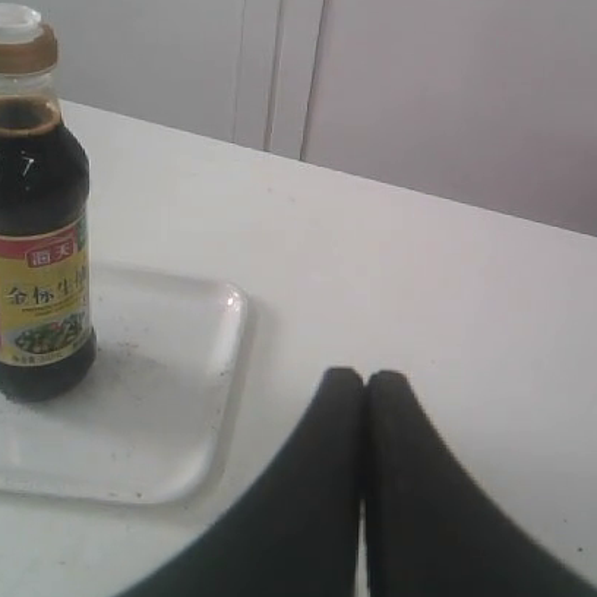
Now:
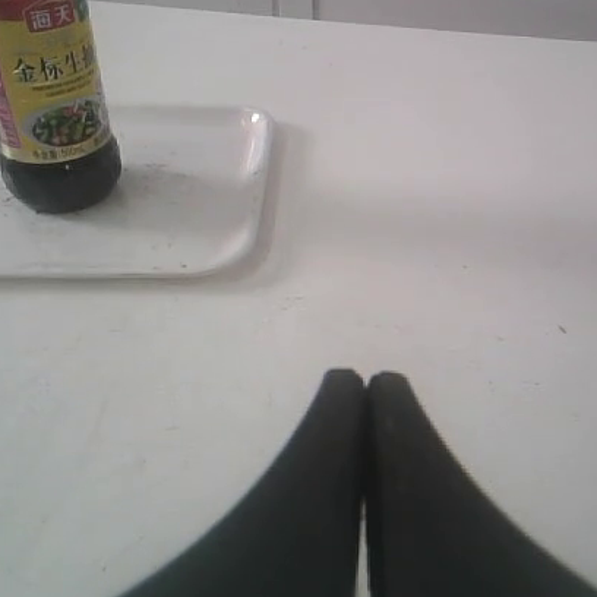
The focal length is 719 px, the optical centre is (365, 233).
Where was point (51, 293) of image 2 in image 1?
[10, 507]
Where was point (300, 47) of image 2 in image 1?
[286, 199]
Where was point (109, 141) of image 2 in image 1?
[87, 339]
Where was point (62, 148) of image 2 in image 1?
[41, 355]
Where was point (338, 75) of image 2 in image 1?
[317, 242]
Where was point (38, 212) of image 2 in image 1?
[8, 398]
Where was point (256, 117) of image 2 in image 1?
[232, 300]
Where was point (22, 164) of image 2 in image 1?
[1, 363]
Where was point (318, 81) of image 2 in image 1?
[297, 248]
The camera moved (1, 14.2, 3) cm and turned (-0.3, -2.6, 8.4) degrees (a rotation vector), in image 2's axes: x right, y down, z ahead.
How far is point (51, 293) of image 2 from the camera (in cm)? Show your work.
In image 1: (10, 507)
Lens distortion: small
Corrected for the turn = (10, 507) rotated by (0.3, 2.6, -8.4) degrees = (92, 543)
Shift in y = 543 - 293 = 250 px
Pixels from centre = 543 - 233 = 310 px
Depth = (focal length × move down - pixels from centre × move ahead) / shift = (719 × 14.2 - 310 × 3) / 250 = (10209.8 - 930) / 250 = 9279.8 / 250 = 37.1 cm
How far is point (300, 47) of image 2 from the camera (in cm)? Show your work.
In image 1: (286, 199)
Lens distortion: small
Corrected for the turn = (286, 199) rotated by (0.3, 2.6, -8.4) degrees = (314, 205)
Shift in y = 205 - 47 = 158 px
Pixels from centre = 205 - 233 = -28 px
Depth = (focal length × move down - pixels from centre × move ahead) / shift = (719 × 14.2 - (-28) × 3) / 158 = (10209.8 - (-84)) / 158 = 10293.8 / 158 = 65.2 cm
